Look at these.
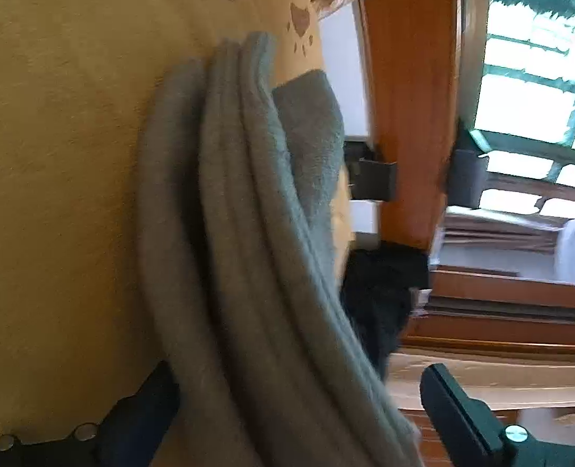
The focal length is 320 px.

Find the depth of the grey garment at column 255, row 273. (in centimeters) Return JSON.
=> {"result_cm": 9.3}
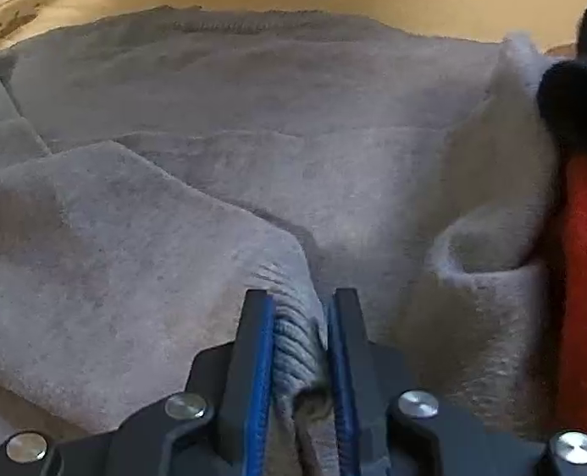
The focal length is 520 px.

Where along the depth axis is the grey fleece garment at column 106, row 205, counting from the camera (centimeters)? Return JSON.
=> {"result_cm": 21.0}
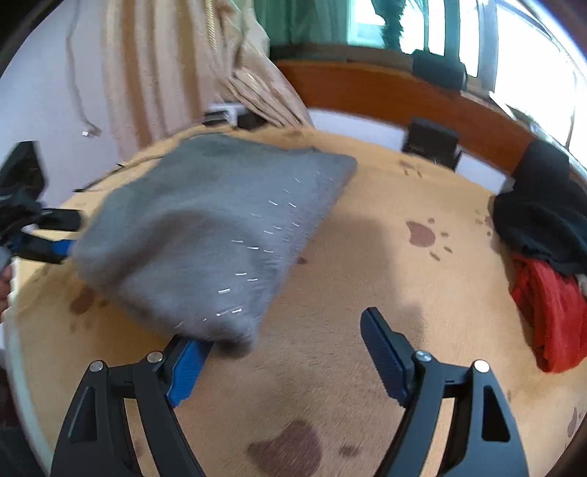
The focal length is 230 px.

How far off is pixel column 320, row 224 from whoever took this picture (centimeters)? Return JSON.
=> {"result_cm": 19.9}
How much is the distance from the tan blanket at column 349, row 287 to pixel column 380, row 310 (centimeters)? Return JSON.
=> {"result_cm": 2.7}
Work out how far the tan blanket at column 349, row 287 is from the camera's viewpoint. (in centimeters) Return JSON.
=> {"result_cm": 15.1}
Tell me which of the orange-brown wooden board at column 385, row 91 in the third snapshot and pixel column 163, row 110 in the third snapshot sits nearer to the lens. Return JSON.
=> {"result": "orange-brown wooden board at column 385, row 91 in the third snapshot"}
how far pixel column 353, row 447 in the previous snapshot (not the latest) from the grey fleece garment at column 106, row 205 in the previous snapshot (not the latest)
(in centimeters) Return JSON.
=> {"result_cm": 16.7}
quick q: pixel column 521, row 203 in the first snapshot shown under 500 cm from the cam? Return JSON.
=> {"result": true}
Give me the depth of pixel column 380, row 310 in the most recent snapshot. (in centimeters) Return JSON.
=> {"result_cm": 13.6}
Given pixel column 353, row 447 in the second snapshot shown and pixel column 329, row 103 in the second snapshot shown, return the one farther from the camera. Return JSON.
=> {"result": "pixel column 329, row 103 in the second snapshot shown"}
